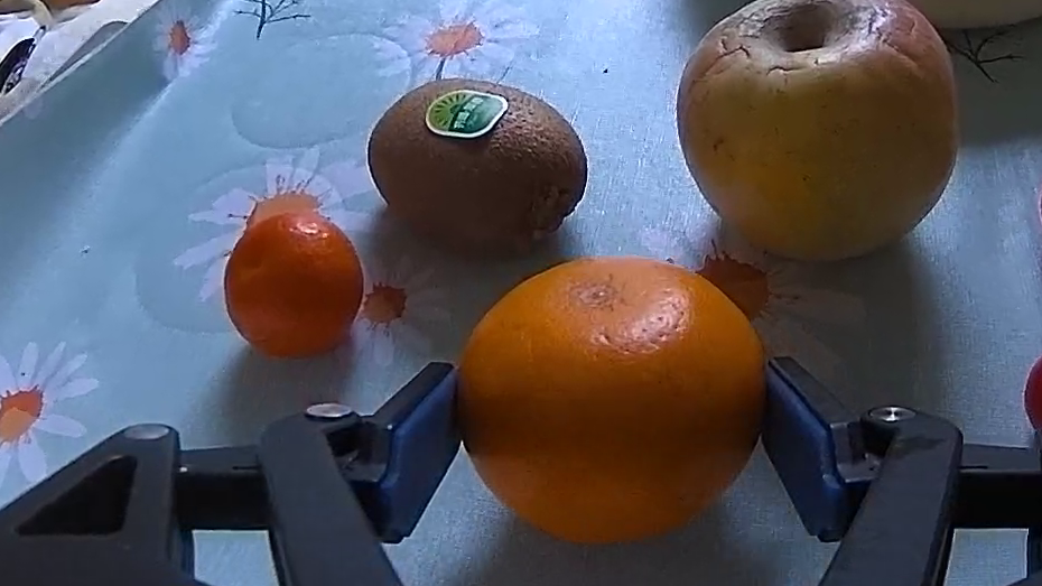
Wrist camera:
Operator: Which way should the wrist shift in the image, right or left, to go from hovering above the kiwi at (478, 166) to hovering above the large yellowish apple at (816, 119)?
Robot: right
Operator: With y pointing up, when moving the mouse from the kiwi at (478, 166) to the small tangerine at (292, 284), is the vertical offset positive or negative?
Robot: negative
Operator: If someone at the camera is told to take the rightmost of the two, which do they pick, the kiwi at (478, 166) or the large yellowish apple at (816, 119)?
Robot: the large yellowish apple
